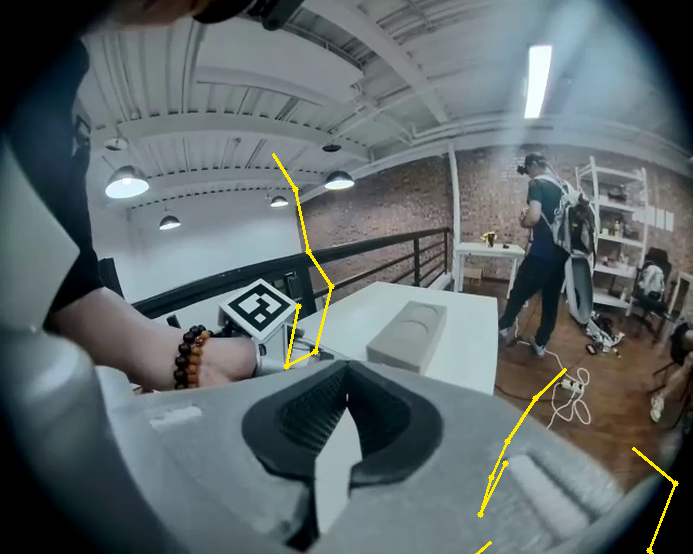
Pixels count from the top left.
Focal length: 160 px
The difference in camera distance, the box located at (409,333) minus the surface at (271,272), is -0.2 meters.
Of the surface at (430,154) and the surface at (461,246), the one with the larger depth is the surface at (430,154).
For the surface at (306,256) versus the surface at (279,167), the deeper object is the surface at (279,167).
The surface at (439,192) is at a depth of 2.1 meters.
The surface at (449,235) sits 2.2 meters from the camera.
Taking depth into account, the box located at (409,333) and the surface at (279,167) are 3.6 meters apart.
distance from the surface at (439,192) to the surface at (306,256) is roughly 2.4 meters
